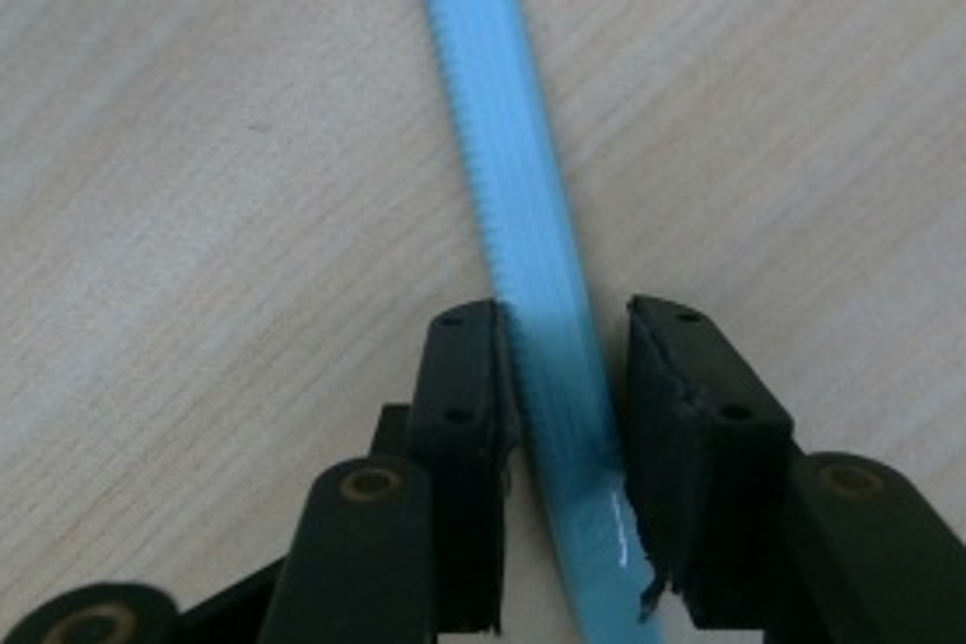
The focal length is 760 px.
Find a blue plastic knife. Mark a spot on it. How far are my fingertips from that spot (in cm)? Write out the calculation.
Where the fingertips would meet: pixel (568, 359), depth ≈ 11.4 cm
Blue plastic knife: pixel (498, 166), depth ≈ 10.4 cm
Forward = object depth − fingertip depth = 10.4 − 11.4 = -1.0 cm
Right of the fingertips ≈ -1.0 cm
Down from the fingertips ≈ -2.7 cm
Distance = √(forward² + right² + down²) = √((-1.0)² + (-1.0)² + (-2.7)²) = 3.0 cm
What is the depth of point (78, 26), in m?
0.106
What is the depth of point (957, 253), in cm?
11.0
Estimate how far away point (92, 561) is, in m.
0.114
